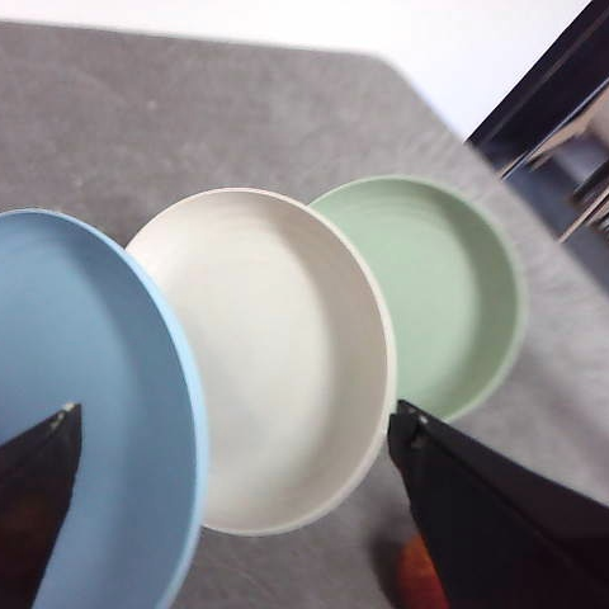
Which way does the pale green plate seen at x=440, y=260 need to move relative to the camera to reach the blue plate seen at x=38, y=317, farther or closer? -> closer
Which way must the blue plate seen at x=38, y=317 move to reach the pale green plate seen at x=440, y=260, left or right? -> right
